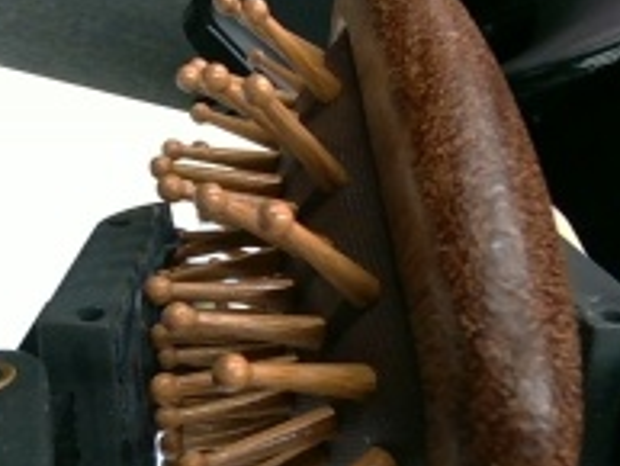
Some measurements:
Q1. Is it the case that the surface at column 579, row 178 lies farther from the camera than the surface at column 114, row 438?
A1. yes

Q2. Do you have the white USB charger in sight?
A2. no

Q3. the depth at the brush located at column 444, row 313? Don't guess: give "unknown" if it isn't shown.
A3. About 0.065 metres.

